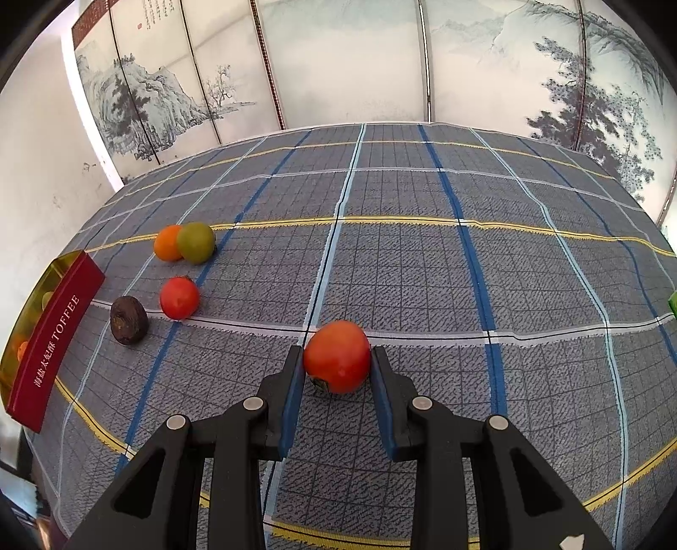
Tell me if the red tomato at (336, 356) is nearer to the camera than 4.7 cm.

no

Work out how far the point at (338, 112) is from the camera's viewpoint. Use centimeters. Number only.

69.6

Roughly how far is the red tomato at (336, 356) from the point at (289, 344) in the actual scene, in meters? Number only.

0.053

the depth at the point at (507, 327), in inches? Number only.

5.0

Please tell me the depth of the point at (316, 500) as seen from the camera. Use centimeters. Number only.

8.7

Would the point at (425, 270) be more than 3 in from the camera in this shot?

yes

